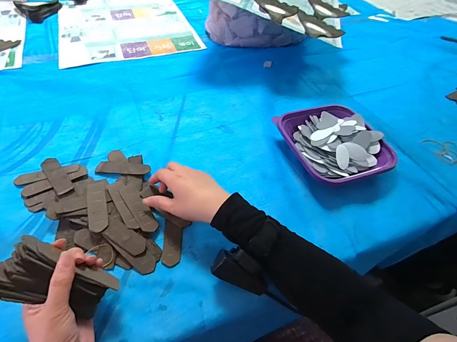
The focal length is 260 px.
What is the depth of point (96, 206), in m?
0.39
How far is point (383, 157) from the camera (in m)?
0.48
